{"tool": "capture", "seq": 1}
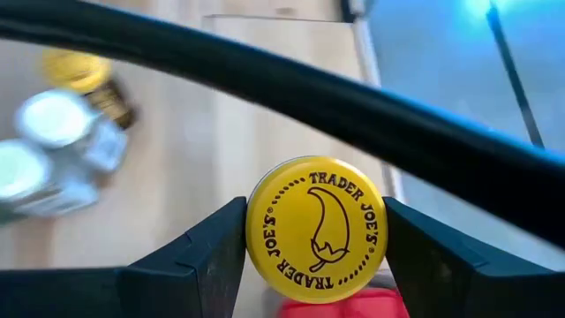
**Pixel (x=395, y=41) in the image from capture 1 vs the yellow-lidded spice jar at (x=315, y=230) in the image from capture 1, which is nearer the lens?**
That would be the yellow-lidded spice jar at (x=315, y=230) in the image from capture 1.

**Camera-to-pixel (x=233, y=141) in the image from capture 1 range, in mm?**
Close to 315 mm.

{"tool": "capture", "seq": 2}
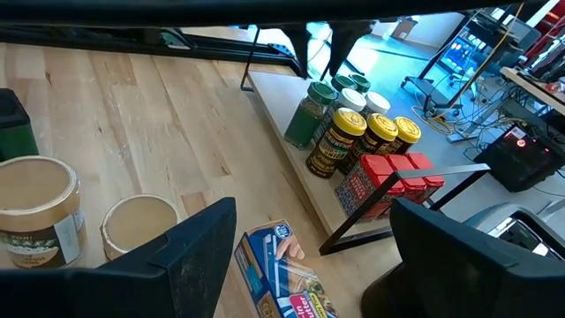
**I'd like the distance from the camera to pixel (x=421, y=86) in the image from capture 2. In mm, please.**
Around 3287 mm.

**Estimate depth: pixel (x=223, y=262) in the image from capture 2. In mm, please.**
Maybe 92 mm.

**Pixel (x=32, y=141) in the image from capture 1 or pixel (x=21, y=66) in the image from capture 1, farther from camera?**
Pixel (x=21, y=66) in the image from capture 1 is the farther one.

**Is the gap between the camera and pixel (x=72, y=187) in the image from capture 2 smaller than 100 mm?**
No

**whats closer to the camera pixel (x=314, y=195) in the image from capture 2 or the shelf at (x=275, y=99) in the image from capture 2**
It looks like pixel (x=314, y=195) in the image from capture 2 is nearer.

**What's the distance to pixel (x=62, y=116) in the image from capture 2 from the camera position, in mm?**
Its depth is about 409 mm.

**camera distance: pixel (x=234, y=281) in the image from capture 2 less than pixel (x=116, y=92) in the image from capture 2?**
Yes

